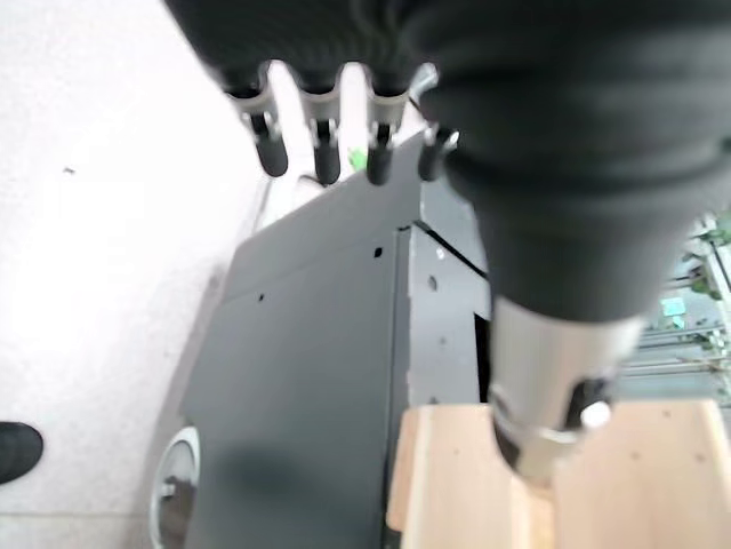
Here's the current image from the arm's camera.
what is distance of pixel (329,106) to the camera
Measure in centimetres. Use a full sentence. Pixel (329,106) sits 13.2 cm from the camera.
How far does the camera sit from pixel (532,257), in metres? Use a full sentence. The distance between the lens and pixel (532,257) is 0.059 m.
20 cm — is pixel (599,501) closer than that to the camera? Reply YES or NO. YES.
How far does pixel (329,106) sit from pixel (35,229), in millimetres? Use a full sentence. The straight-line distance between pixel (35,229) and pixel (329,106) is 594 mm.
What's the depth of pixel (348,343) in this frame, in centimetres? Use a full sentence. The camera sees pixel (348,343) at a depth of 30.7 cm.
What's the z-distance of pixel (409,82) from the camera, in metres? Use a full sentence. Looking through the camera, pixel (409,82) is about 0.103 m away.
